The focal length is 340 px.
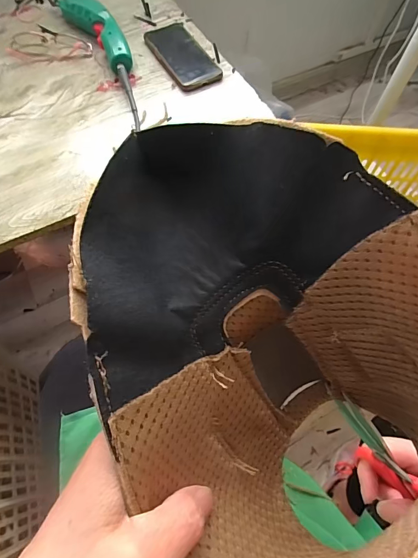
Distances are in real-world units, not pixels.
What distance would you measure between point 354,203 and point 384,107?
859 millimetres

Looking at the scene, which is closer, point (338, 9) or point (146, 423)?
point (146, 423)

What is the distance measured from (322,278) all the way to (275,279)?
0.083 feet

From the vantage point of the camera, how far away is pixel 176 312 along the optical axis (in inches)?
7.13

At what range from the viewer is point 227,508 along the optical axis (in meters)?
0.179

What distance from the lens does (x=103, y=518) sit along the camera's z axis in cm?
12.9

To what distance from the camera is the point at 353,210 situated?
0.528 feet

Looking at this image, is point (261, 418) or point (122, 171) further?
point (261, 418)

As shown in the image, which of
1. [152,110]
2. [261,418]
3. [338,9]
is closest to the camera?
[261,418]

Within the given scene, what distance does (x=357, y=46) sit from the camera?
140.2 cm

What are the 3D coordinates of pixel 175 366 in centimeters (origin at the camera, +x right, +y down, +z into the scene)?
(-1.7, 4.4, 17.2)

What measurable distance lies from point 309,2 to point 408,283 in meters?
1.559

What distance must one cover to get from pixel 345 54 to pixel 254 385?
5.408 feet

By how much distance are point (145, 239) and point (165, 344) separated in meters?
0.060

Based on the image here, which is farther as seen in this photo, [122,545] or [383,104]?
[383,104]

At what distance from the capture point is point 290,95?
1.471 metres

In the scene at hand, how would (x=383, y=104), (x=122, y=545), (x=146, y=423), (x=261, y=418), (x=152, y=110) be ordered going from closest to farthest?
(x=122, y=545), (x=146, y=423), (x=261, y=418), (x=152, y=110), (x=383, y=104)

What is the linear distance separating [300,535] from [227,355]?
113 mm

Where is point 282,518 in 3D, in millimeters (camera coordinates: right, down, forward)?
(42, 139, 199)

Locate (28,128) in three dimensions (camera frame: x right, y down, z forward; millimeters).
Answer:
(-275, -229, 524)

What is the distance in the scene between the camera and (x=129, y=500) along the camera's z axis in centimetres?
13.6

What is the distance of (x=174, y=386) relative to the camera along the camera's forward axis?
16.1 centimetres

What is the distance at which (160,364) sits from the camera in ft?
0.543
